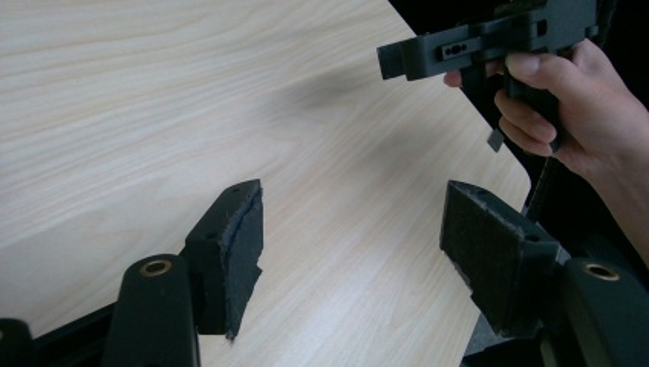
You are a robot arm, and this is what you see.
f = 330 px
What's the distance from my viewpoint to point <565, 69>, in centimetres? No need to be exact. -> 20
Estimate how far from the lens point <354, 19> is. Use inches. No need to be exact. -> 16
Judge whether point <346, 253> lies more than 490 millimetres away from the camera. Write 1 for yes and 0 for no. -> 0
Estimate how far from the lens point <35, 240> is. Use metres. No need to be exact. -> 0.17
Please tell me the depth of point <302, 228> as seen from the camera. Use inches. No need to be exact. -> 10
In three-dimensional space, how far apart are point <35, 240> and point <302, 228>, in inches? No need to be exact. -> 6
